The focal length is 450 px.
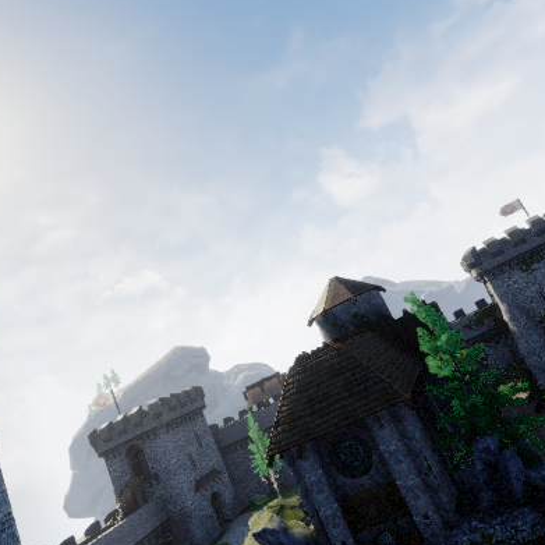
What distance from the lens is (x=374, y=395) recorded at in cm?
1957

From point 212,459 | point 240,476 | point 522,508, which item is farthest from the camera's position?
point 240,476

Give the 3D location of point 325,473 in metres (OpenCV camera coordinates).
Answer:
(2.40, 9.04, 20.35)

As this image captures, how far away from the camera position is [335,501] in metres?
19.9

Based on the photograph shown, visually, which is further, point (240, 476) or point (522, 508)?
point (240, 476)

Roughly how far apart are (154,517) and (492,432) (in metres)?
44.2

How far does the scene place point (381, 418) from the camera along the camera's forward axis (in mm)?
19334

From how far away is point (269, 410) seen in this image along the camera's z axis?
6395cm

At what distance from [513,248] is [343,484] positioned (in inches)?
1624

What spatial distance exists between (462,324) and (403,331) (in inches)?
1090

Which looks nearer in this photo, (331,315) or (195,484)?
(331,315)

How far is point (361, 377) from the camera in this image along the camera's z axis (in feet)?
66.9

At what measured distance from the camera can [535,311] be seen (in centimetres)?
5035

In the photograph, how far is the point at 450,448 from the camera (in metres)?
24.8

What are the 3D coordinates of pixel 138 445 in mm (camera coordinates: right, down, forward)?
(-16431, 21261, 55430)

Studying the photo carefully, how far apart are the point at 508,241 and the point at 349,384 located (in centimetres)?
3967

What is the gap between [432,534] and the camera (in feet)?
60.2

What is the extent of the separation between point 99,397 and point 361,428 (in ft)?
151

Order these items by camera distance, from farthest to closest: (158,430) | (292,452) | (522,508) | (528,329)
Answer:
1. (158,430)
2. (528,329)
3. (292,452)
4. (522,508)

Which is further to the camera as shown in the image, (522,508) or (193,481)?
(193,481)

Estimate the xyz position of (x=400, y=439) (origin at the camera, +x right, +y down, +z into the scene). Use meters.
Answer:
(5.42, 7.05, 19.03)

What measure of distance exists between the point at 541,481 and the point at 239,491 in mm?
51608

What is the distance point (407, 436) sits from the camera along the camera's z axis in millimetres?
19090
